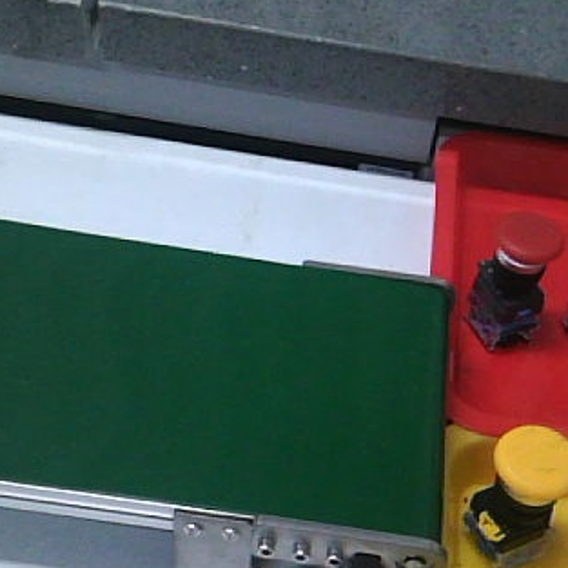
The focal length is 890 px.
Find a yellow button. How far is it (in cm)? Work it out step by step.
Pixel: (538, 460)
Opposite edges: (519, 426), (555, 499)
Size in pixels = sqrt((555 - 519)^2 + (499 - 426)^2) = 81 px
Real size: about 3.6 cm
Depth = focal length * real size / size in pixels = 890 * 3.6 / 81 = 39.6 cm
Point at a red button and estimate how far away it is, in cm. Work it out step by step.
Pixel: (528, 236)
Opposite edges: (498, 239), (563, 239)
Size in pixels = 563 - 498 = 65 px
Real size: about 3.5 cm
Depth = focal length * real size / size in pixels = 890 * 3.5 / 65 = 47.9 cm
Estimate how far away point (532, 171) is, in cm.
60.2
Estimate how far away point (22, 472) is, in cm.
36.4
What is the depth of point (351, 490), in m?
0.37
